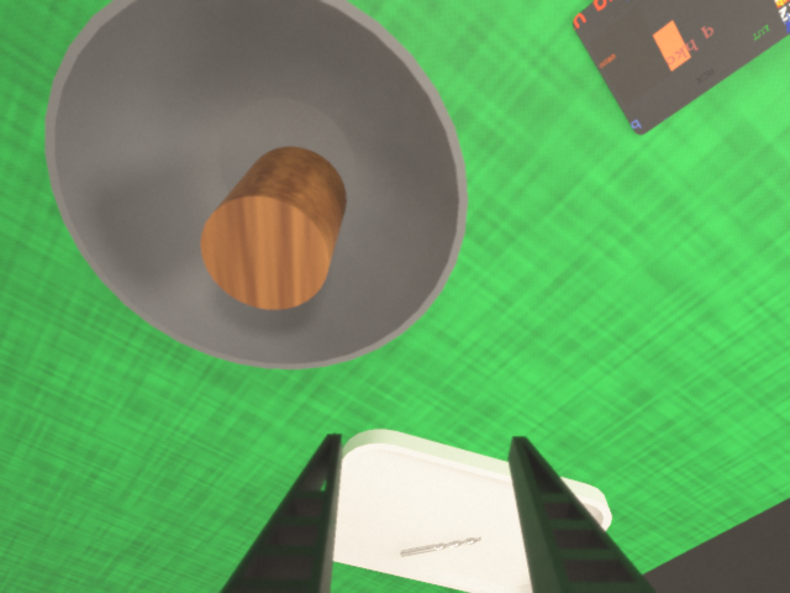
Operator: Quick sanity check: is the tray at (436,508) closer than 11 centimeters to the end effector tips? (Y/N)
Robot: N.
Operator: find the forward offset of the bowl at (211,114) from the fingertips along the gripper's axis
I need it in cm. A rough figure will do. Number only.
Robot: 12
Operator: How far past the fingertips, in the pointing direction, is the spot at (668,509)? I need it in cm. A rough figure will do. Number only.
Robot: 12
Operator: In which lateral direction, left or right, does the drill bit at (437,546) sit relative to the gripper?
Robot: right
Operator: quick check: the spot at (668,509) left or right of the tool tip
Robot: right
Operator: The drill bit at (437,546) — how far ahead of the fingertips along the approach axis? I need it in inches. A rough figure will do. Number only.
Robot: 5
